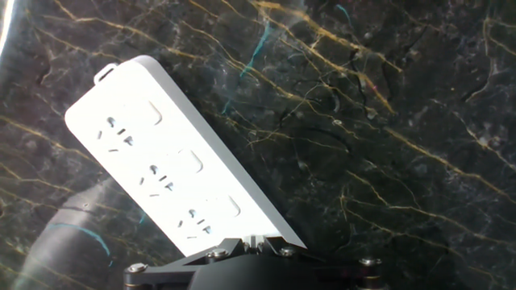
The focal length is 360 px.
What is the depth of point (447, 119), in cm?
24.3
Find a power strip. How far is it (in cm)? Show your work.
Position in the image: (135, 121)
Endpoints: (142, 208), (222, 142)
Span in pixels = √((222 - 142)² + (208 - 142)²) = 104 px
Physical span ≈ 7.5 cm
Distance from the camera = focal length × physical span / span in pixels = 360 × 7.5 / 104 = 26.0 cm
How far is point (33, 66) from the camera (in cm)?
26.6
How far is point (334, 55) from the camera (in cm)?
23.7
